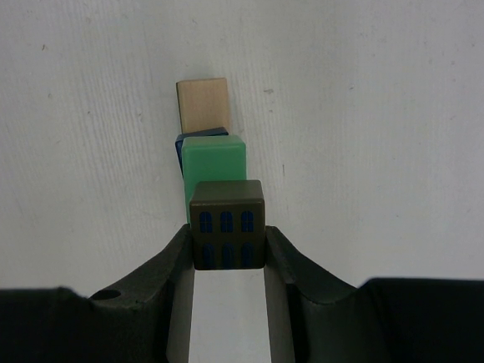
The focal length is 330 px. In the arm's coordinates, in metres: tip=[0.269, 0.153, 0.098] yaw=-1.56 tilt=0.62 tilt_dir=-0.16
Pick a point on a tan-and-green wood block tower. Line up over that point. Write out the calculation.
Tan-and-green wood block tower: at (212, 158)
Where the gripper would land: (232, 224)
Error right in the image ≈ -0.008 m
Error up in the image ≈ 0.028 m
Image right, in the arm's axes = (cos(yaw), sin(yaw)) = (cos(-1.56), sin(-1.56)) = (0.011, -1.000)
Image up, in the arm's axes = (-sin(yaw), cos(yaw)) = (1.000, 0.011)
Move = error right * image right + error up * image up = -0.008 * (0.011, -1.000) + 0.028 * (1.000, 0.011) = (0.028, 0.008) m
Goal = tip + move = (0.269, 0.153) + (0.028, 0.008) = (0.297, 0.161) m
Distance to move = sqrt(0.028^2 + 0.008^2) = 0.029 m
Lined up before the move (within 0.02 m)? 0.029 >= 0.02, so no
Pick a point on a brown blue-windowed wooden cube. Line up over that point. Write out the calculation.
Brown blue-windowed wooden cube: at (226, 226)
Where the gripper would land: (232, 224)
Error right in the image ≈ -0.004 m
Error up in the image ≈ 0.007 m
Image right, in the arm's axes = (cos(yaw), sin(yaw)) = (cos(-1.56), sin(-1.56)) = (0.011, -1.000)
Image up, in the arm's axes = (-sin(yaw), cos(yaw)) = (1.000, 0.011)
Move = error right * image right + error up * image up = -0.004 * (0.011, -1.000) + 0.007 * (1.000, 0.011) = (0.007, 0.004) m
Goal = tip + move = (0.269, 0.153) + (0.007, 0.004) = (0.276, 0.157) m
Distance to move = sqrt(0.007^2 + 0.004^2) = 0.008 m
Lined up before the move (within 0.02 m)? 0.008 < 0.02, so yes
